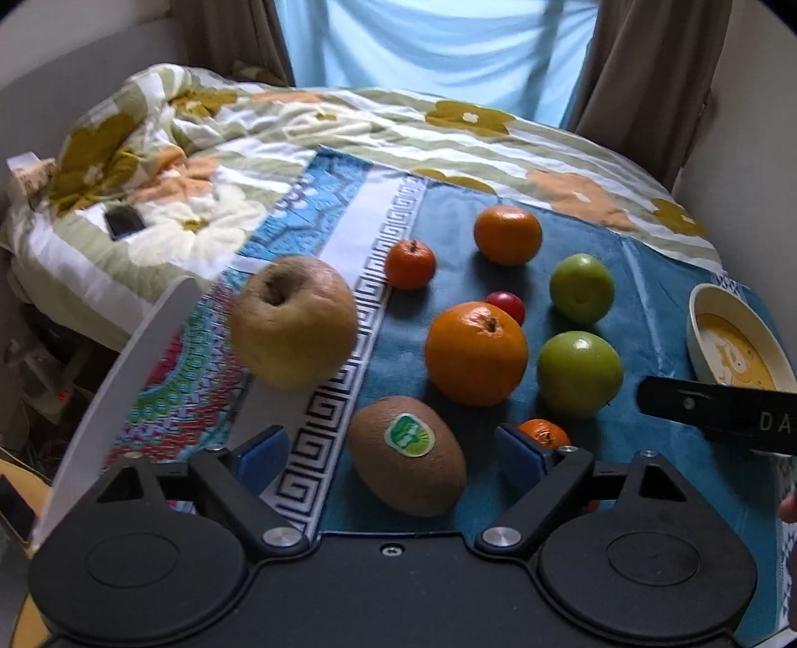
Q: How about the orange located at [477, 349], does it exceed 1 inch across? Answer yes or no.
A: yes
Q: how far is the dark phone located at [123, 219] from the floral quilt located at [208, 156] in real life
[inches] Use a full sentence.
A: The 3D distance between the floral quilt located at [208, 156] and the dark phone located at [123, 219] comes to 11.7 inches.
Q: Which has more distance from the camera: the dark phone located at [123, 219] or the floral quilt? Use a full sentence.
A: Of the pair the floral quilt and the dark phone located at [123, 219], the one farther out is the floral quilt.
